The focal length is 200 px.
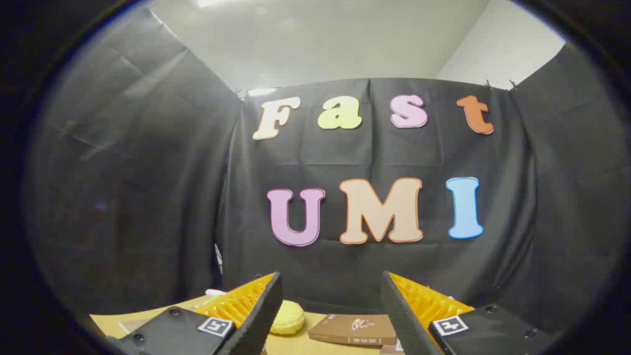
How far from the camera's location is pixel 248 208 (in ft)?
3.475

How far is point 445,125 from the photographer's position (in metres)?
0.853

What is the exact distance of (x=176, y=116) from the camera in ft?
2.663

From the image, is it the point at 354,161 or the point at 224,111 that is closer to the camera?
the point at 354,161

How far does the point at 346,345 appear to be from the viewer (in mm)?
394

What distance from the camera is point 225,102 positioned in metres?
1.151

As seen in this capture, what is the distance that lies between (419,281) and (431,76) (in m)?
2.946

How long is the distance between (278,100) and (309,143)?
0.479 metres

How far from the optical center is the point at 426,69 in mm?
2138

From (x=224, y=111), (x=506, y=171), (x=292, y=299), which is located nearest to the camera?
(x=506, y=171)

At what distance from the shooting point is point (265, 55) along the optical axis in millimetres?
2080

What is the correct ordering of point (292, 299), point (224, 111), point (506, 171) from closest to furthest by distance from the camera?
point (506, 171) < point (292, 299) < point (224, 111)

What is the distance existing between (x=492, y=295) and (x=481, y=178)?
64.7 cm

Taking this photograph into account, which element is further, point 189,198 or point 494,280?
point 189,198

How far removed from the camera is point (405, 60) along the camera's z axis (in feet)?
6.787

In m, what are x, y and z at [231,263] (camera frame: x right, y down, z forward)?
(-0.483, 0.529, 0.976)

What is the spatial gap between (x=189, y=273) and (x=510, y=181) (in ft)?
5.314

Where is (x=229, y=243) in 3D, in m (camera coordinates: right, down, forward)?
(-0.486, 0.398, 1.008)

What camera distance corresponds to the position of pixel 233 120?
48.65 inches

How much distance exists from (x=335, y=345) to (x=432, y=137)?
1062 millimetres

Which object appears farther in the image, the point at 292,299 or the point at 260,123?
the point at 260,123

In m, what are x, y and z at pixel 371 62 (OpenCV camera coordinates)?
(0.665, -1.741, 2.201)

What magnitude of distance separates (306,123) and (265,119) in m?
0.298
